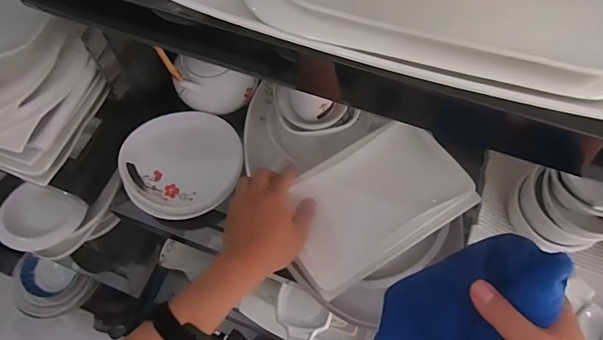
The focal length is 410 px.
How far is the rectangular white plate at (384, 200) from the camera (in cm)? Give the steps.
Opposite edges: (297, 263), (455, 161)
Physical size ~ 24.1 cm
Size in pixels = sqrt((455 - 297)**2 + (263 - 161)**2) = 188 px
Depth = focal length * physical size / size in pixels = 410 * 24.1 / 188 = 52.6 cm
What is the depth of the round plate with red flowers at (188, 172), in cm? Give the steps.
Opposite edges: (117, 164), (243, 164)
Physical size ~ 18.7 cm
Size in pixels = 243 - 117 = 126 px
Depth = focal length * physical size / size in pixels = 410 * 18.7 / 126 = 60.8 cm
